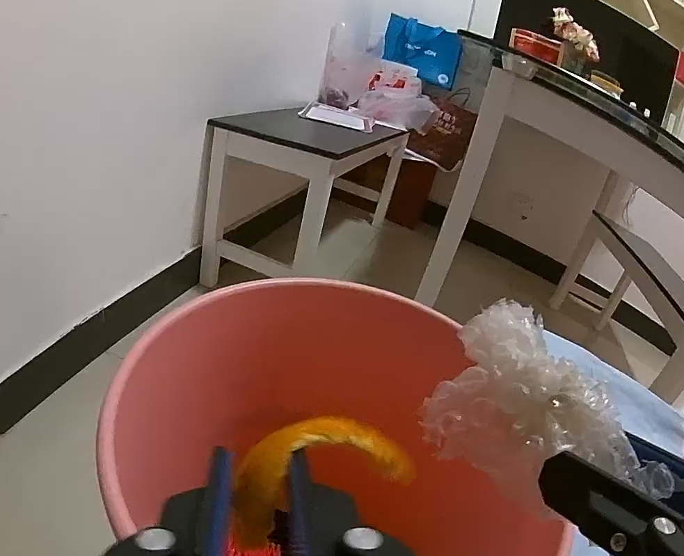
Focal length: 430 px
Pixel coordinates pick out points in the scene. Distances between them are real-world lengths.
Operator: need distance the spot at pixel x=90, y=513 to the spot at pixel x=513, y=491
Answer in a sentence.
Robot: My estimate is 26 in.
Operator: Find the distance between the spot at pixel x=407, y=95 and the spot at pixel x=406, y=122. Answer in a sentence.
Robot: The distance is about 4 in.
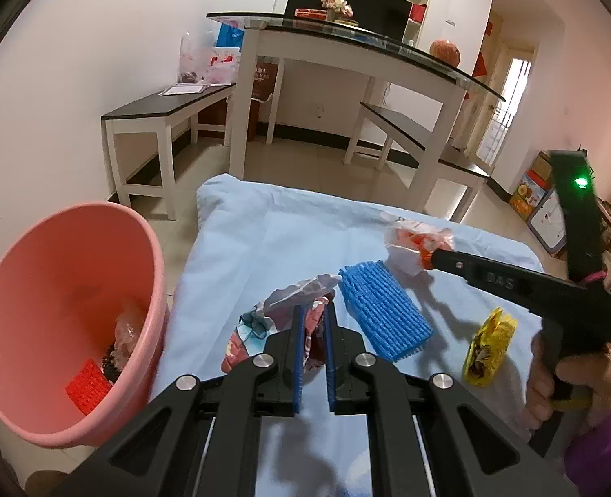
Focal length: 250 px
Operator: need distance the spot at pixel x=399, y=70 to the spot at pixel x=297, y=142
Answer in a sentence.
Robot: My estimate is 52 in.
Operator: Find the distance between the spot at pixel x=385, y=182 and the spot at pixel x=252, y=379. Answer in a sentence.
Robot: The distance is about 66 in.
